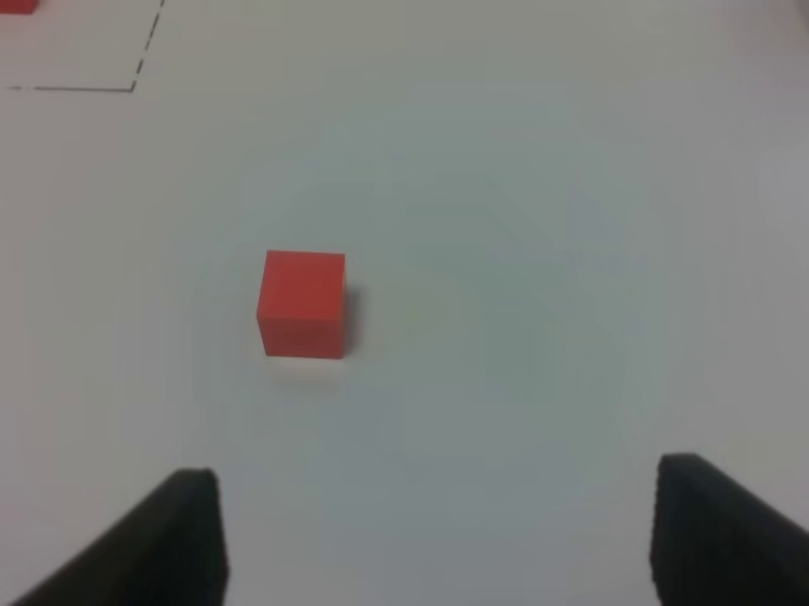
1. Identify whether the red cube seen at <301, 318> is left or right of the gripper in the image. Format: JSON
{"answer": "left"}
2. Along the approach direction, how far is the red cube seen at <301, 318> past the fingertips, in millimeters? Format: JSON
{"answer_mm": 244}
